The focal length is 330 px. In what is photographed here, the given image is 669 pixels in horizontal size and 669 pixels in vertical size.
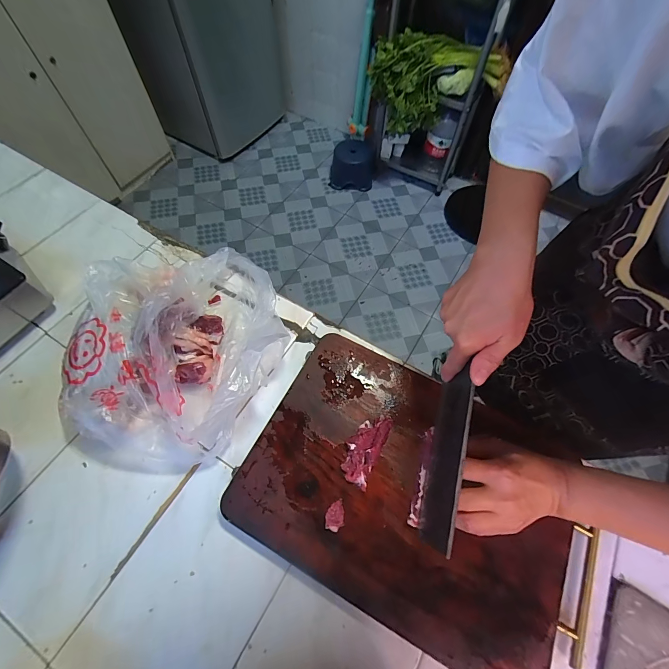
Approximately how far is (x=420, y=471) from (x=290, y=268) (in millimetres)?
1151

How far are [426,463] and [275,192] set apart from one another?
1.524m

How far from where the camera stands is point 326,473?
37.2 cm

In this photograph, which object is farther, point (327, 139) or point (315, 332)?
point (327, 139)

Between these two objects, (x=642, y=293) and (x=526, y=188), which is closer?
(x=642, y=293)

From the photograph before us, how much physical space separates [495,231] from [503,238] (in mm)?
11

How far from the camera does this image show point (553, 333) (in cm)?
50.3

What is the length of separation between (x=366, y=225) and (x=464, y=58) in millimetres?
685

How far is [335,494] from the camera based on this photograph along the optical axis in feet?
1.191

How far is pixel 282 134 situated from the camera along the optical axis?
1822 millimetres

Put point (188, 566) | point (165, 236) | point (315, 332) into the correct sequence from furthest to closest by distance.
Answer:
1. point (165, 236)
2. point (315, 332)
3. point (188, 566)

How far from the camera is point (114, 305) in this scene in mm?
421

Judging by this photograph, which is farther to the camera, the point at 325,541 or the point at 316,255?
the point at 316,255

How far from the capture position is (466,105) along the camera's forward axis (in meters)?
1.289

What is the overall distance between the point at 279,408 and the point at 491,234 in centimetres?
30.1

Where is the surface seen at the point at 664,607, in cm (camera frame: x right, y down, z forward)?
(34.0, 28.1, 34.0)

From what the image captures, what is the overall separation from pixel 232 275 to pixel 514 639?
0.551 meters

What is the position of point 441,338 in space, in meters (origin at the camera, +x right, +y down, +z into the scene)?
(0.411, 0.014, 1.267)

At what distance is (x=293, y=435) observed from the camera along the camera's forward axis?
0.391 metres

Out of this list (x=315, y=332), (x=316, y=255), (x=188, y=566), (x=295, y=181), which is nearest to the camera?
(x=188, y=566)

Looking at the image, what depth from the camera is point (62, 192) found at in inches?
23.65

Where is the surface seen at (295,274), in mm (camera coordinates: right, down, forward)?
(-164, -252, 1388)

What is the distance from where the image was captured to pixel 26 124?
1105 millimetres
